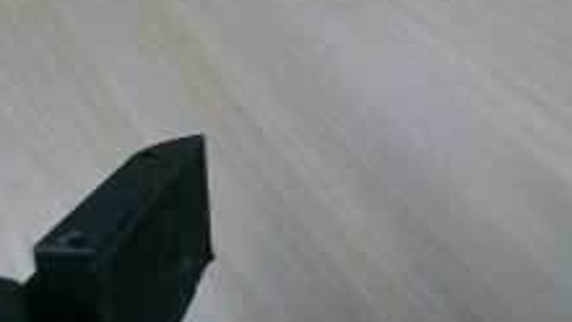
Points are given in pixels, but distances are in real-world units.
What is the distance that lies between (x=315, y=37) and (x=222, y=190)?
59 mm

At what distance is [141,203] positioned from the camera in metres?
0.077

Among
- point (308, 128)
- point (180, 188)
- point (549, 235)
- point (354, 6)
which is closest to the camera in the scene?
point (180, 188)

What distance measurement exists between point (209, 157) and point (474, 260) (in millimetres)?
76

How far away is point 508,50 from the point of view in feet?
0.542

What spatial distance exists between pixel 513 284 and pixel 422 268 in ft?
0.072

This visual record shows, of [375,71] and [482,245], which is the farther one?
[375,71]

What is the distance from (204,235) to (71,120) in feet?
0.307

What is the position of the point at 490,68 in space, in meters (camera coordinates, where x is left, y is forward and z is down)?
(-0.061, 0.163, -0.028)

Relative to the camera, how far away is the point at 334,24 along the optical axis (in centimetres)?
18.0

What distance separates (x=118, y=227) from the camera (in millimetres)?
72

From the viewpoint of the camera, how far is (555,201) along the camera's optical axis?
0.457 ft

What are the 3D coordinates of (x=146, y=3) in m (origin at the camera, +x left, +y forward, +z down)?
(0.047, 0.196, -0.054)

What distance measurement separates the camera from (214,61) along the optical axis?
179mm

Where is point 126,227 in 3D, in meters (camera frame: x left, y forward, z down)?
(0.019, 0.072, 0.008)

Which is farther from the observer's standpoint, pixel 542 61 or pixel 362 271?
pixel 542 61

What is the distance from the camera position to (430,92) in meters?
0.162

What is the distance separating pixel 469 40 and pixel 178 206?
11.8 cm

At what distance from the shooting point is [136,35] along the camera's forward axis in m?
0.189

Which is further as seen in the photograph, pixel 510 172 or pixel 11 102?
pixel 11 102

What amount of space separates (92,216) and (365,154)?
93 millimetres

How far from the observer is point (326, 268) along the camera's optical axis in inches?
5.52

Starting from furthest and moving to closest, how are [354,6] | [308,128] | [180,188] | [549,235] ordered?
[354,6], [308,128], [549,235], [180,188]
